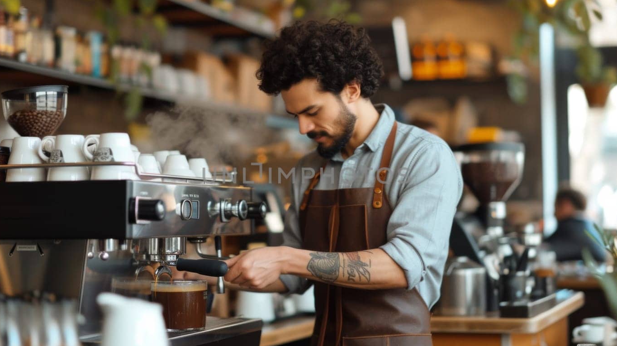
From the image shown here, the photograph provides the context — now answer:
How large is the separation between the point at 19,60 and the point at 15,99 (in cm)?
150

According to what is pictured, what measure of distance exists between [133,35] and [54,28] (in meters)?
0.87

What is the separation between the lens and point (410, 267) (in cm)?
180

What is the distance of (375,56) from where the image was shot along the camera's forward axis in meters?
2.10

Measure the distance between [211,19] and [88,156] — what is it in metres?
3.15

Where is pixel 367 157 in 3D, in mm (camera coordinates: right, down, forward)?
(149, -40, 2044)

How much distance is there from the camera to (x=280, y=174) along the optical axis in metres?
3.63

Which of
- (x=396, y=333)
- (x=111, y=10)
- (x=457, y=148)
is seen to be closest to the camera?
(x=396, y=333)

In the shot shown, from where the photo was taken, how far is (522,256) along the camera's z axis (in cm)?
280

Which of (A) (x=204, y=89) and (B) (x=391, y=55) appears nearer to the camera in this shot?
(A) (x=204, y=89)

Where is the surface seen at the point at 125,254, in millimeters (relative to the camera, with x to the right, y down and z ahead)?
(-414, 186, 1833)

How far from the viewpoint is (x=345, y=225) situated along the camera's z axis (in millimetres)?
2012

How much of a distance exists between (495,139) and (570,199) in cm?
97

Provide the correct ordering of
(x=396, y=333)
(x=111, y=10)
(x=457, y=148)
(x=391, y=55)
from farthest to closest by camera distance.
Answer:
(x=391, y=55) → (x=111, y=10) → (x=457, y=148) → (x=396, y=333)

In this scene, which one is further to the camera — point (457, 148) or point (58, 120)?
point (457, 148)

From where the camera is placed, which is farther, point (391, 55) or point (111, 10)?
point (391, 55)

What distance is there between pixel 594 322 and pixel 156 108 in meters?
2.55

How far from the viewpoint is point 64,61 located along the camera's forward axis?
340 centimetres

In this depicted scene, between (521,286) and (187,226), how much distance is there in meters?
1.51

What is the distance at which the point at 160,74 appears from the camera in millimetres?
4188

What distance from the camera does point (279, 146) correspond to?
4542 millimetres

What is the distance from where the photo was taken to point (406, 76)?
20.7 feet

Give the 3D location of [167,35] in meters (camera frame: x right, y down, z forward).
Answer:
(-0.81, -0.79, 4.62)
